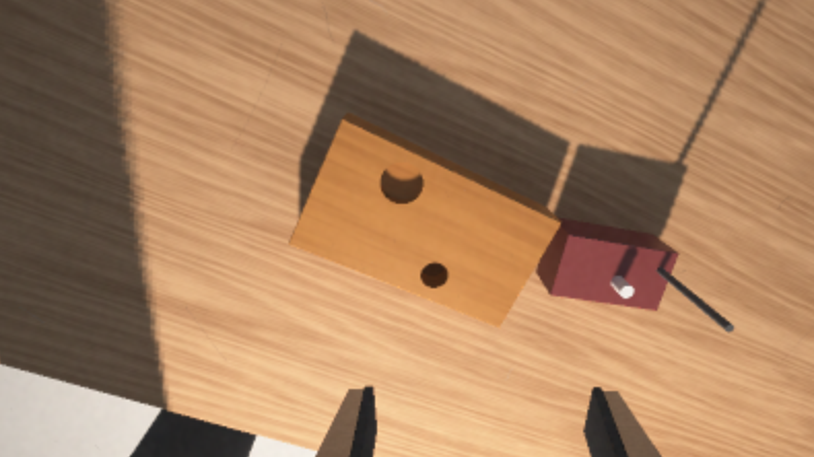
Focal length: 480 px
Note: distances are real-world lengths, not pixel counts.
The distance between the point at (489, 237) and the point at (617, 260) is 74 millimetres.
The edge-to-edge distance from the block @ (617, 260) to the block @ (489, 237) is 5 millimetres.
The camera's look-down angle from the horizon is 70 degrees.
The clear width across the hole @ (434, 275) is 16 millimetres.
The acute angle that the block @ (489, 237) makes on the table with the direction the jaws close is 26 degrees.
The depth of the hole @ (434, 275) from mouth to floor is 15 millimetres.
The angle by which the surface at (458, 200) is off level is 0 degrees.
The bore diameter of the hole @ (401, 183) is 22 millimetres.
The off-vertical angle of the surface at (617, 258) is 90 degrees.
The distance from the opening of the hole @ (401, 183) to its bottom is 8 millimetres.
